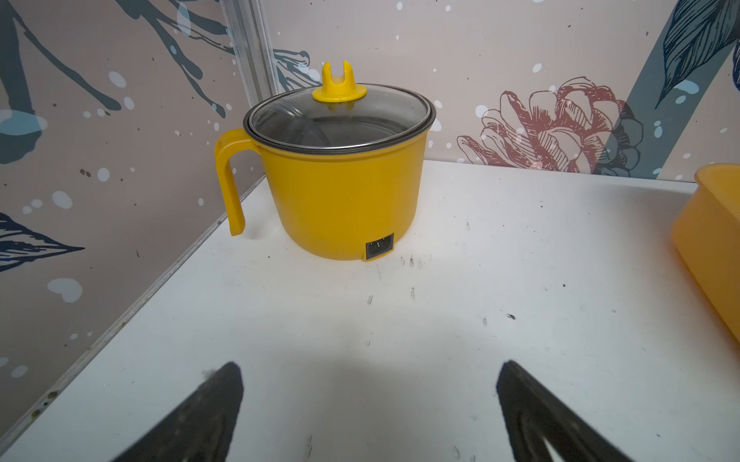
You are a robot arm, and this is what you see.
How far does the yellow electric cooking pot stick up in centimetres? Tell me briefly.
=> It's 13.7 centimetres tall.
